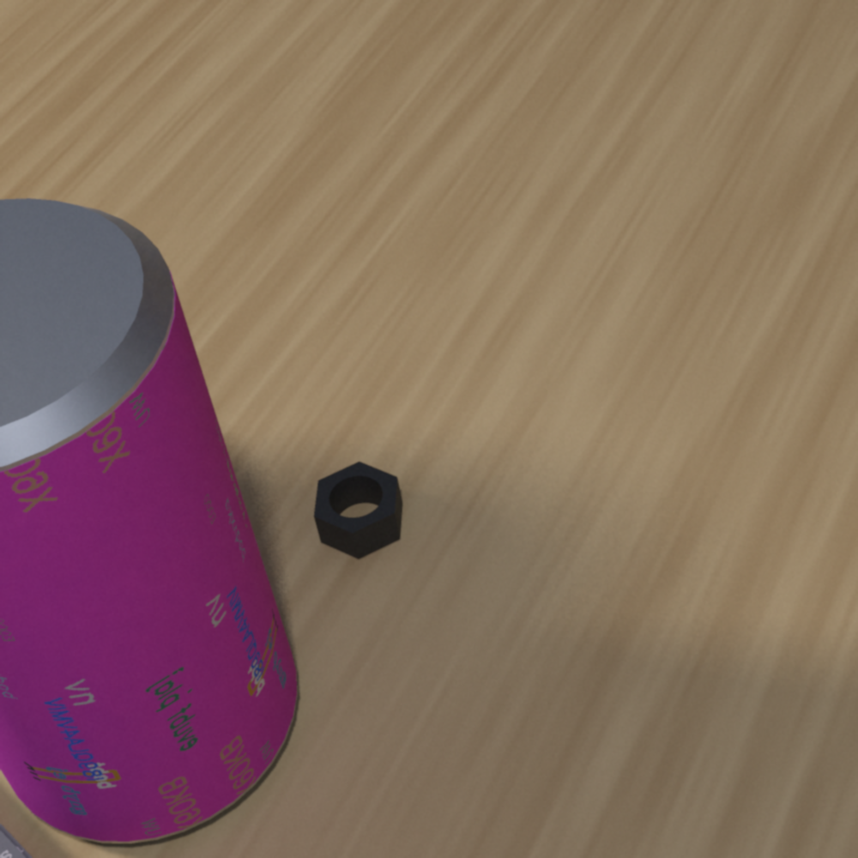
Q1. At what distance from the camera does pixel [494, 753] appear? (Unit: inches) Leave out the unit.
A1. 13

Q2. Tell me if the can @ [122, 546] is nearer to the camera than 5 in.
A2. no

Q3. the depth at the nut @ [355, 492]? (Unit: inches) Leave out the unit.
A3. 15

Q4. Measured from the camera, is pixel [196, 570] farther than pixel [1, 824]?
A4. no

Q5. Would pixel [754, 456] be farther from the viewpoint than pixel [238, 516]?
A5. yes

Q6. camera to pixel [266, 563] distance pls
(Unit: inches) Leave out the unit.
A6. 14

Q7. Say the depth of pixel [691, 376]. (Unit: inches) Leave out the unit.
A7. 15

